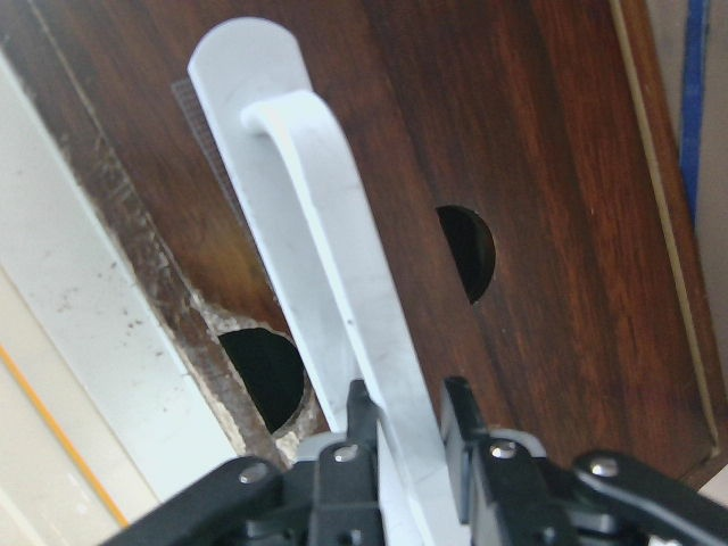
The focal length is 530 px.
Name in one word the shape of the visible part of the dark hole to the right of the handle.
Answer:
Semicircle
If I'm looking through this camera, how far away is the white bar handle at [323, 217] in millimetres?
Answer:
132 millimetres
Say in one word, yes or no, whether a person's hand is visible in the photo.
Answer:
No
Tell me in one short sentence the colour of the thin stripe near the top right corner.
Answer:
The stripe is blue.
